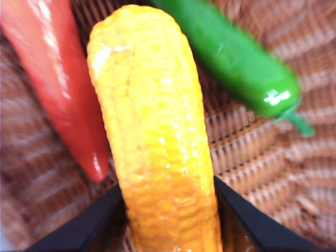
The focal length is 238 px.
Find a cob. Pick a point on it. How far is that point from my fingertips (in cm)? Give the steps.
Where the fingertips would meet: at (173, 183), depth ≈ 12.3 cm
Cob: at (158, 131), depth ≈ 8.0 cm
Forward = object depth - fingertip depth = 8.0 - 12.3 = -4.3 cm
Right of the fingertips ≈ -0.6 cm
Down from the fingertips ≈ -2.8 cm
Total distance = sqrt(forward^2 + right^2 + down^2) = sqrt((-4.3)^2 + (-0.6)^2 + (-2.8)^2) = 5.2 cm
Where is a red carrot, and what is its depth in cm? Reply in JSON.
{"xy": [58, 89], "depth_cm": 12.9}
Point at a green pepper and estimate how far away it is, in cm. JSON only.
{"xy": [235, 58], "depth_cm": 13.5}
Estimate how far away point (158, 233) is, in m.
0.08
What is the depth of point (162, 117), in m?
0.08
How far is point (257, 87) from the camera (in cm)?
13.6
